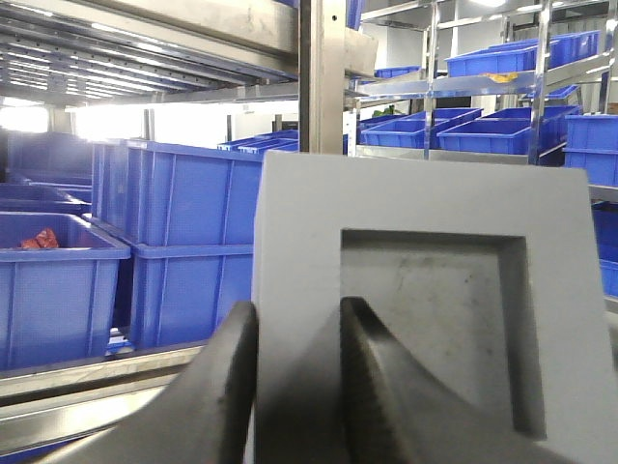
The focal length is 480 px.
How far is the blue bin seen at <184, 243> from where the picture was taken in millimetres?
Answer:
774
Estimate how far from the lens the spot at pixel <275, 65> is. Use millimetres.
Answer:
932
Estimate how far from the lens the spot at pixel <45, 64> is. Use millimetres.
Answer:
1138
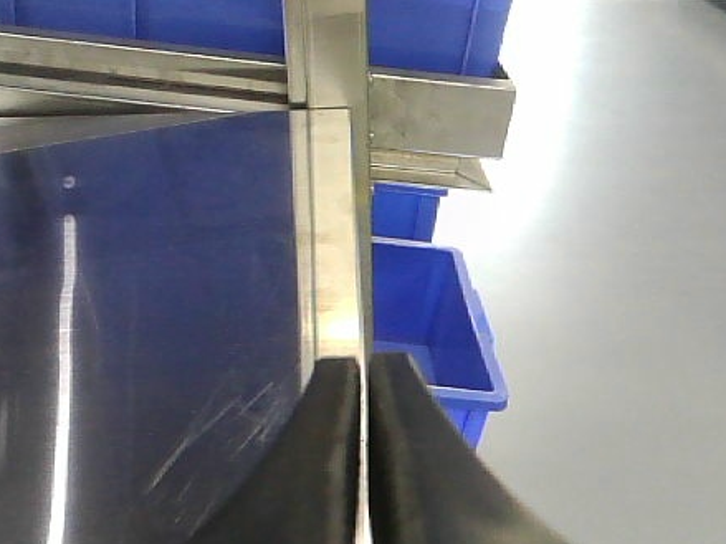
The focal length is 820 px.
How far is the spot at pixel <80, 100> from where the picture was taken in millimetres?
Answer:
653
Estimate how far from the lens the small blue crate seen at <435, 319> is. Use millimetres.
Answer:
1243
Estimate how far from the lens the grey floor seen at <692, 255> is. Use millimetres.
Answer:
1953
